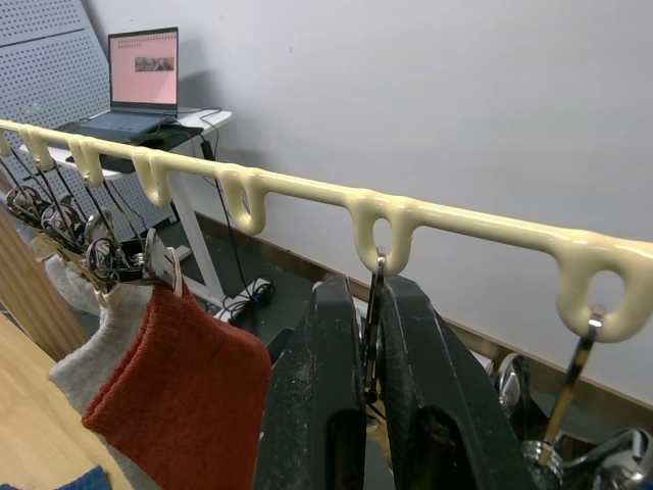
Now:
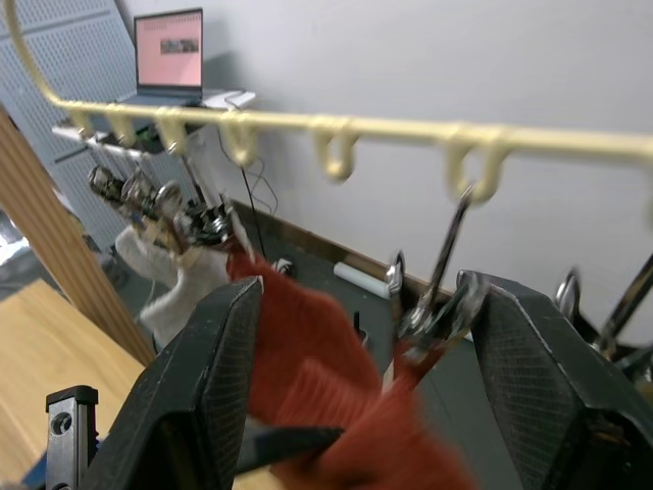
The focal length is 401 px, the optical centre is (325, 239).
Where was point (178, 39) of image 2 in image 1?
[152, 57]
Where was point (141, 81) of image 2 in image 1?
[114, 98]
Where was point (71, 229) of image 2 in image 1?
[28, 257]
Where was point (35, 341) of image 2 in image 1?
out of view
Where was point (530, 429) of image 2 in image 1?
on the gripper
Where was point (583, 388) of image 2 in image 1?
on the gripper
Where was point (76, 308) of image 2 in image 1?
[32, 341]
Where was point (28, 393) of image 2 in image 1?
out of view
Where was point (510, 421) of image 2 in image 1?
on the gripper
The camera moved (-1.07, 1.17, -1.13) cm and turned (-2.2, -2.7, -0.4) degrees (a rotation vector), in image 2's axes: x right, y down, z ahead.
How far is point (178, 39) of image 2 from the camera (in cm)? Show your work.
Same point in image 1: (152, 57)
Lens distortion: small
Corrected for the turn = (152, 57) rotated by (2.2, 2.7, 0.4) degrees = (172, 41)
Parallax in x = 172 - 178 = -6 px, too small to triangulate
Depth by eye ~ 119.2 cm
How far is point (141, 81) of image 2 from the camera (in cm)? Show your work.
Same point in image 1: (114, 98)
Lens distortion: small
Corrected for the turn = (114, 98) rotated by (2.2, 2.7, 0.4) degrees = (136, 83)
Parallax in x = 136 - 141 = -5 px, too small to triangulate
Depth by eye ~ 133.1 cm
